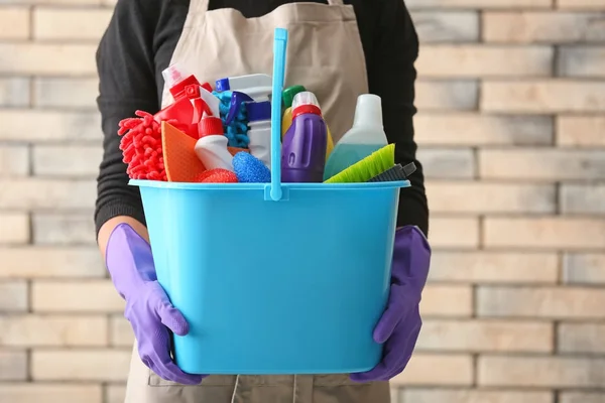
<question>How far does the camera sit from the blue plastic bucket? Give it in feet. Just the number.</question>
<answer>4.4</answer>
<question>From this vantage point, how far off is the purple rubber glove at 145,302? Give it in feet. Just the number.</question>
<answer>4.7</answer>
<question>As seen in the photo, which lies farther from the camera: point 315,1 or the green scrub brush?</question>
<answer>point 315,1</answer>
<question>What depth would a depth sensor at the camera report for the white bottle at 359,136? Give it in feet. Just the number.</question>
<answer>4.7</answer>
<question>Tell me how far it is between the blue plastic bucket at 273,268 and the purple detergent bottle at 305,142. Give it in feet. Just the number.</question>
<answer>0.5</answer>
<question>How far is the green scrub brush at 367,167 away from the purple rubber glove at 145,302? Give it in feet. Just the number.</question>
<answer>1.1</answer>
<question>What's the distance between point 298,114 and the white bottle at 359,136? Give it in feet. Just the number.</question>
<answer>0.3</answer>
